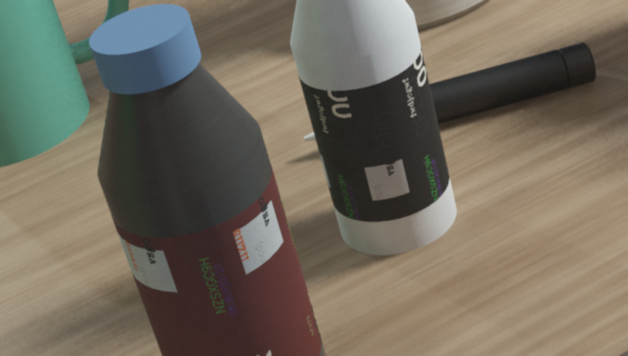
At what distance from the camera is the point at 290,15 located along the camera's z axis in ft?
2.462

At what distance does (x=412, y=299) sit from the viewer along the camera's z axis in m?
0.531

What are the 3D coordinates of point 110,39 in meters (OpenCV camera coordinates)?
(-0.059, -0.040, 0.435)

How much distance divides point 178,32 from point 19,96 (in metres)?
0.261

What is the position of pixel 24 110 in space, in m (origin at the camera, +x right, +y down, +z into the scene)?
(-0.130, -0.030, 0.676)

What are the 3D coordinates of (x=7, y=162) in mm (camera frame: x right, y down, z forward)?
(-139, -7, 685)

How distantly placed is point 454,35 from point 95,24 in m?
0.209

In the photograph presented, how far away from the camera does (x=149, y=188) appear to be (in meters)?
0.438

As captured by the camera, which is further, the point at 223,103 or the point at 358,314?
the point at 358,314

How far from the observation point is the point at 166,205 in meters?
0.438

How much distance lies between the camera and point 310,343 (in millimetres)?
485

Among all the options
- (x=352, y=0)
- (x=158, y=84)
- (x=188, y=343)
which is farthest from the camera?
(x=352, y=0)

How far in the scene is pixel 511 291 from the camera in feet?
1.710

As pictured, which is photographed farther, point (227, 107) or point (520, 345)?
point (520, 345)

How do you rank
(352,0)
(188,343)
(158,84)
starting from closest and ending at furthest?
(158,84), (188,343), (352,0)

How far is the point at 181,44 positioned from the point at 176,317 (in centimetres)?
8.7

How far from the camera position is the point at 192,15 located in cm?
77.9

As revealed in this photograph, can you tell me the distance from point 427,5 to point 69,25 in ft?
0.695

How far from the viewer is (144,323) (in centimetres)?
55.6

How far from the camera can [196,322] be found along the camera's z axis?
461mm

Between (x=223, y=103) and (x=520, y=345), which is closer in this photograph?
(x=223, y=103)

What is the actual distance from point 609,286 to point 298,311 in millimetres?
110

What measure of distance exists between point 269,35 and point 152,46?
0.315 meters
